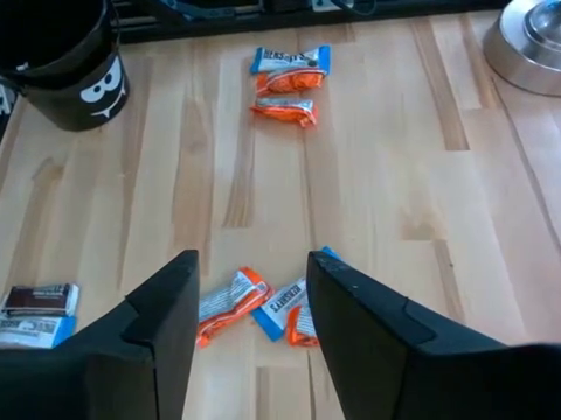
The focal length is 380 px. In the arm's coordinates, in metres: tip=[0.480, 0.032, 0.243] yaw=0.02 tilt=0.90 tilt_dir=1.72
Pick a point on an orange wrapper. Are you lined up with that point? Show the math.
Orange wrapper: at (237, 298)
Where the gripper would land, going straight down: (286, 374)
Gap right in the image ≈ -0.037 m
Gap up in the image ≈ 0.061 m
Image right, in the arm's axes = (cos(yaw), sin(yaw)) = (cos(0.02), sin(0.02)) = (1.000, 0.020)
Image up, in the arm's axes = (-sin(yaw), cos(yaw)) = (-0.020, 1.000)
Move = gap right × image right + gap up × image up = -0.037 × (1.000, 0.020) + 0.061 × (-0.020, 1.000) = (-0.038, 0.060) m
Target = tip + move = (0.480, 0.032) + (-0.038, 0.060) = (0.442, 0.092) m
Distance to move = √((-0.038)² + 0.060²) = 0.071 m
Lined up (within 0.02 m)? 0.071 ≥ 0.02, so no
